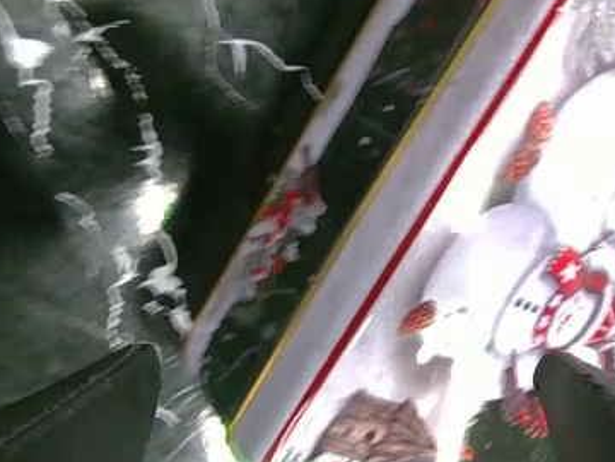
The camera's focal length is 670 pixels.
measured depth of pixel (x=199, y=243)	0.20 meters
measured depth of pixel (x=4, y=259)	0.18 meters
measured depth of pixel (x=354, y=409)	0.16 meters
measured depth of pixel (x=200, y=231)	0.20 meters
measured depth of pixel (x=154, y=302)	0.20 meters
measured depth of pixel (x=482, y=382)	0.18 meters
